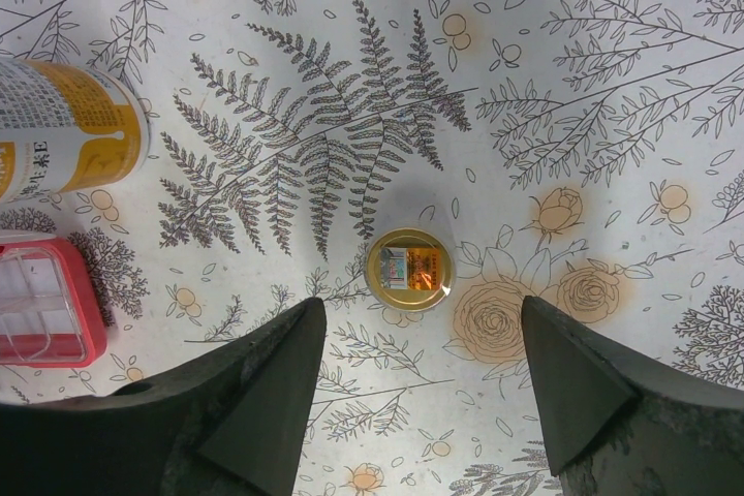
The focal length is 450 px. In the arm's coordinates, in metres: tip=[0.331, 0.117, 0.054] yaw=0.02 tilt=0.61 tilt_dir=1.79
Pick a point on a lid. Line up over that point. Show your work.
Lid: pixel (409, 262)
Spot straight below the gripper: (435, 273)
Offset right in the picture ≈ -0.011 m
Offset up in the picture ≈ 0.004 m
Picture right, in the arm's axes = (cos(yaw), sin(yaw)) = (cos(0.02), sin(0.02)) = (1.000, 0.020)
Picture up, in the arm's axes = (-sin(yaw), cos(yaw)) = (-0.020, 1.000)
Move = offset right · picture right + offset up · picture up = -0.011 · (1.000, 0.020) + 0.004 · (-0.020, 1.000) = (-0.011, 0.004) m
Goal = tip + move = (0.331, 0.117) + (-0.011, 0.004) = (0.320, 0.121) m
Distance to move = √((-0.011)² + 0.004²) = 0.012 m
Lined up before the move (within 0.02 m)? 0.012 < 0.02, so yes
